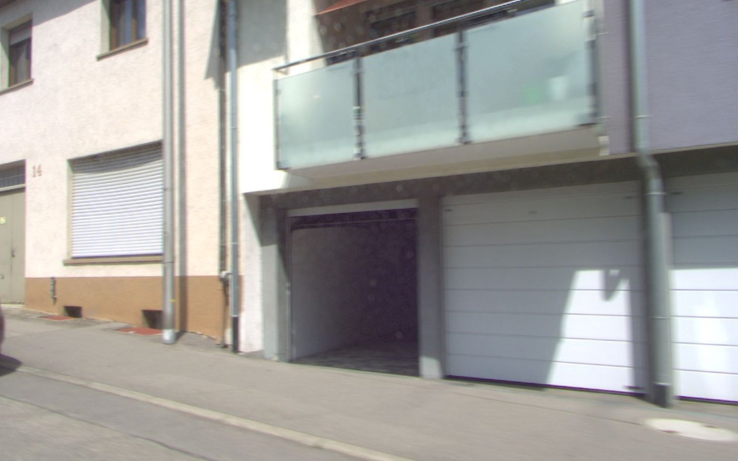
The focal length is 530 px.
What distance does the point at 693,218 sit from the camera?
219 inches

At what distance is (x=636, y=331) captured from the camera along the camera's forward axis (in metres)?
5.75

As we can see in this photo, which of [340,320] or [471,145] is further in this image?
[340,320]

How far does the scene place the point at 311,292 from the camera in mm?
8696

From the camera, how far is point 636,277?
228 inches

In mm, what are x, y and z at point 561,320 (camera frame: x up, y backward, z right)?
(-1005, -6109, 2212)

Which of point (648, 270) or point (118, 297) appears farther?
point (118, 297)

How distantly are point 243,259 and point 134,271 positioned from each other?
8.22ft

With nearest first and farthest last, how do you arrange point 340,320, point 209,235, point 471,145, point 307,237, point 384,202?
point 471,145 < point 384,202 < point 209,235 < point 307,237 < point 340,320

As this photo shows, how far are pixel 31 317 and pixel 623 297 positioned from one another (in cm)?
942

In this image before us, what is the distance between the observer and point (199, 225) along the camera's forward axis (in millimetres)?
8164

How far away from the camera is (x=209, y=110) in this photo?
813cm

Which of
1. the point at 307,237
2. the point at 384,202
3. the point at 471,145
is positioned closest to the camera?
the point at 471,145

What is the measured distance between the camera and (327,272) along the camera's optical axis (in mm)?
9189

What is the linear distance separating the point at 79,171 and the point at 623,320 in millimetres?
9505

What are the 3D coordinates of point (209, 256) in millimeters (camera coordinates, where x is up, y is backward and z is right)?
(-387, -7990, -2447)

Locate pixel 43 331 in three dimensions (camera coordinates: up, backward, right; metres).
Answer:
(-1.47, -7.81, -4.92)

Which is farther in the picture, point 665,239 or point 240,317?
point 240,317

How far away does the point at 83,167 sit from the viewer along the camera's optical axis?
9868mm

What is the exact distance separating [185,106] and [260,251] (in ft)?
8.68

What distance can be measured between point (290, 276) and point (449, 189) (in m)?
2.94

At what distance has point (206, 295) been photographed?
7.96 m

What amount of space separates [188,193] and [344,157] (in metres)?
3.43
